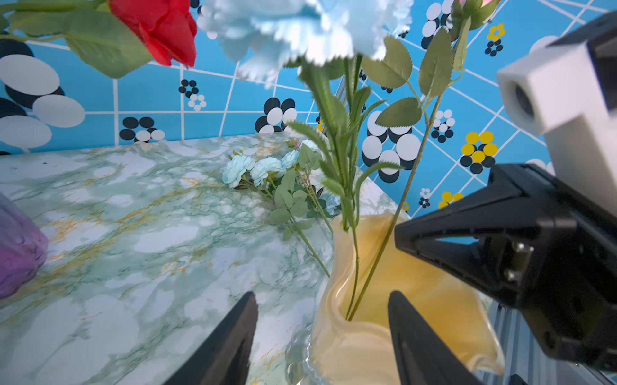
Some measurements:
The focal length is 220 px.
Q1. Which side edge of the image is the red rose at pixel column 161, row 21 not close to, right or left?
A1. Right

Q2. Would the red rose at pixel column 161, row 21 get closer to the centre if the camera's view shifted right?
A2. No

